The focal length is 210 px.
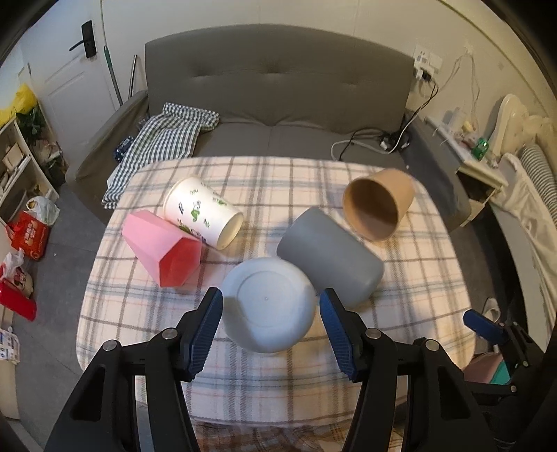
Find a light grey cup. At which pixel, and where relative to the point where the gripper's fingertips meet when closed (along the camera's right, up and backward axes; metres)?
[268, 304], offset (-0.001, -0.007, 0.002)

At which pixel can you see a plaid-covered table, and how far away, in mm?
[244,382], 180 mm

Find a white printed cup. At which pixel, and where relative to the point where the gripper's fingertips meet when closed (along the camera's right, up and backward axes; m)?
[204, 215], offset (-0.072, 0.059, -0.094)

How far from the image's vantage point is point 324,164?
367mm

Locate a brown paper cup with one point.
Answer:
(378,203)

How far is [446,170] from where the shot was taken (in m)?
0.521

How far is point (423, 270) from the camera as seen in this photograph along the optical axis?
256mm

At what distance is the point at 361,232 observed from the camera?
0.932ft

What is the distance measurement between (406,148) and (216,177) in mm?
830

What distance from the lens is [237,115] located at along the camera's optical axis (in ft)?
2.582

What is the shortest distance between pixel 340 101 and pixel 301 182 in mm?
635

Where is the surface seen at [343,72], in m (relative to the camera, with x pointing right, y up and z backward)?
(0.284, 0.639, -0.610)

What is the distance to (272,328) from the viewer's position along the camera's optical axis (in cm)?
12.1

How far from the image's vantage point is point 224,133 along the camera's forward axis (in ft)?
2.495

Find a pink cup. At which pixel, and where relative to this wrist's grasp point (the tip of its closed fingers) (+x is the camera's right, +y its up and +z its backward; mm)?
[162, 247], offset (-107, 26, -63)

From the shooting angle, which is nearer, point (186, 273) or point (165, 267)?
point (165, 267)

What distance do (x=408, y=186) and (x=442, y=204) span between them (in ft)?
1.548

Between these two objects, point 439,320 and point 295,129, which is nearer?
point 439,320

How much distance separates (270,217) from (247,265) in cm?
15.9

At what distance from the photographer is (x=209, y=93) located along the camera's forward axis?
71.3cm

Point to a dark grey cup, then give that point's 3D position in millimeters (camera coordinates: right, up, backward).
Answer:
[331, 256], at (57, -17, -196)

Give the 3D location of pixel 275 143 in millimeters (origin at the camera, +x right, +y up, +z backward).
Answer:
(20, 344, -730)

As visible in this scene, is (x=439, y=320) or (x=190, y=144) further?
(x=190, y=144)
